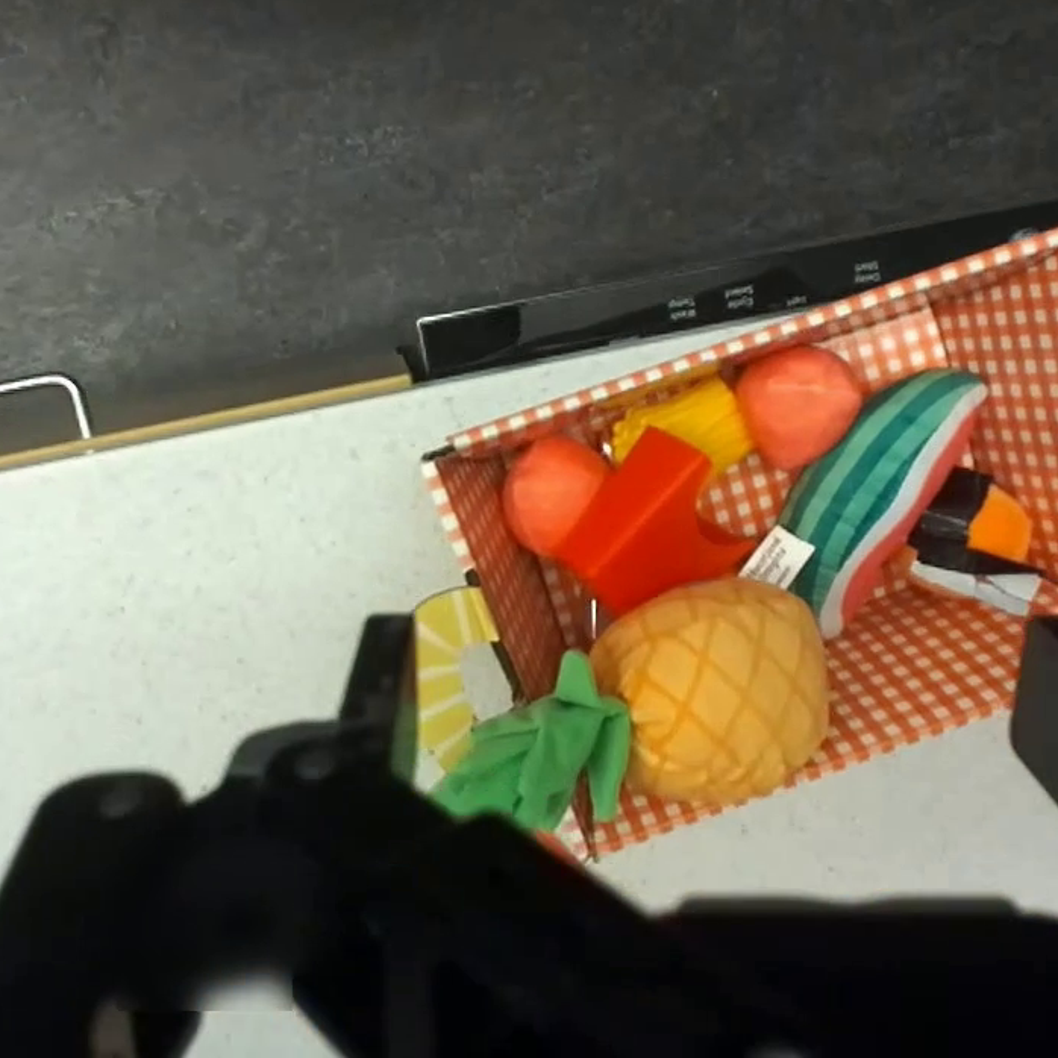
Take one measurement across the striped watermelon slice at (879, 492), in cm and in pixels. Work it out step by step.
Physical span: about 4.6 cm
Opposite edges: (823, 456), (916, 516)
Apparent span = sqrt((916 - 823)^2 + (516 - 456)^2) = 111 px
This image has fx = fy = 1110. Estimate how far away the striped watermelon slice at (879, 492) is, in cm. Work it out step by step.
Depth = focal length * physical span / apparent span = 1110 * 4.6 / 111 = 46.0 cm
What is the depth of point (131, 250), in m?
1.301
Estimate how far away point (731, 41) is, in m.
1.332
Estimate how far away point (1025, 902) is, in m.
0.574
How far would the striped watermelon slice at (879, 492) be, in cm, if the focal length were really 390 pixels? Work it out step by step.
Depth = focal length * physical span / apparent span = 390 * 4.6 / 111 = 16.2 cm
